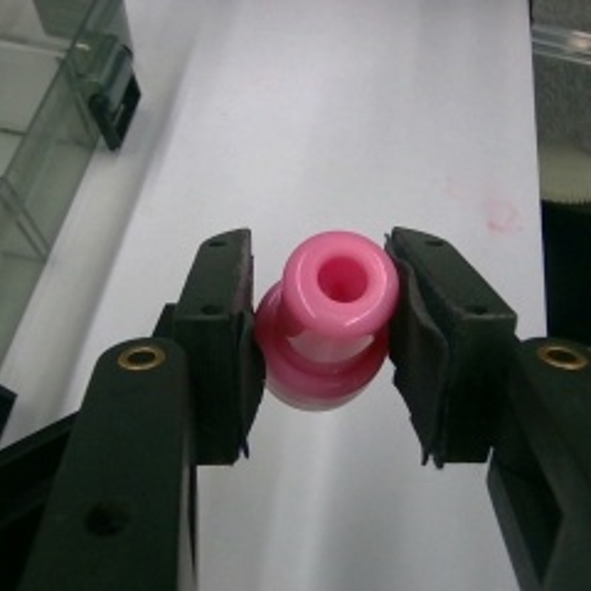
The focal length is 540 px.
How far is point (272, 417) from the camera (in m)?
0.16
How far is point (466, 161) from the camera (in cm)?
21.0
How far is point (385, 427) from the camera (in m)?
0.16
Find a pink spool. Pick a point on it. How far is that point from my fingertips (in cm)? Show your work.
Where the fingertips would meet: at (333, 305), depth ≈ 11.2 cm
Pink spool: at (326, 309), depth ≈ 8.9 cm
Forward = object depth − fingertip depth = 8.9 − 11.2 = -2.3 cm
Right of the fingertips ≈ -0.3 cm
Down from the fingertips ≈ 0.0 cm
Straight-line distance = √(forward² + right² + down²) = √((-2.3)² + (-0.3)² + 0.0²) = 2.3 cm
